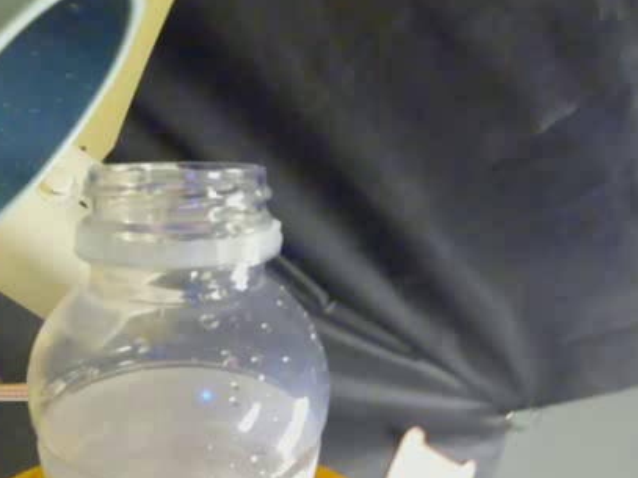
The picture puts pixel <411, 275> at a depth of 1143 millimeters.
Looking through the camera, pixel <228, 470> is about 84 millimeters away.
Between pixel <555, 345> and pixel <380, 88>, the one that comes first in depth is pixel <380, 88>.
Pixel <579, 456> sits 1435 millimeters from the camera.
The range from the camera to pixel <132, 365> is 84 millimeters.
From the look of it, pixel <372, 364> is 1271 millimeters from the camera.
